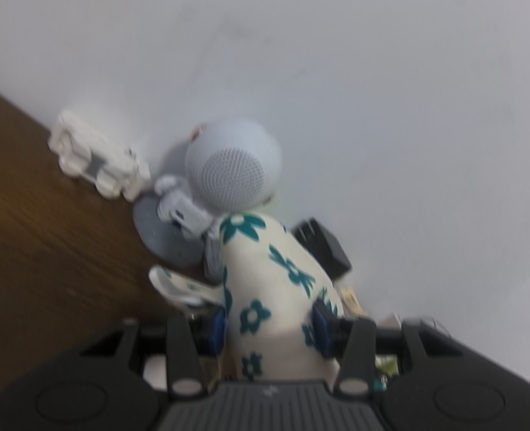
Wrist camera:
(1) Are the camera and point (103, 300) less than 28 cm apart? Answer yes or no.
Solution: Yes.
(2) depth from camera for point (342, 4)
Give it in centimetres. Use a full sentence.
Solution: Point (342, 4) has a depth from the camera of 20.7 cm.
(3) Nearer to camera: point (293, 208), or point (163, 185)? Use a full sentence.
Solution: Comparing point (293, 208) with point (163, 185), the nearer to the camera is point (163, 185).
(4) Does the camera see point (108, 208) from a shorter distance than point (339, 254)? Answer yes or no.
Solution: Yes.
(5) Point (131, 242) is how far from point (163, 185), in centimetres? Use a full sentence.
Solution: Between point (163, 185) and point (131, 242), the distance is 5.7 cm.
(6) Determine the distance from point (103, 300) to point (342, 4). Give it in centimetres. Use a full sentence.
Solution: The real-world distance between point (103, 300) and point (342, 4) is approximately 31.0 cm.
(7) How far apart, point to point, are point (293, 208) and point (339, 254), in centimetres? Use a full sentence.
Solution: Point (339, 254) lies at a distance from point (293, 208) of about 7.5 cm.
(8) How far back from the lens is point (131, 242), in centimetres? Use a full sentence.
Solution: The distance between the camera and point (131, 242) comes out to 20.9 cm.
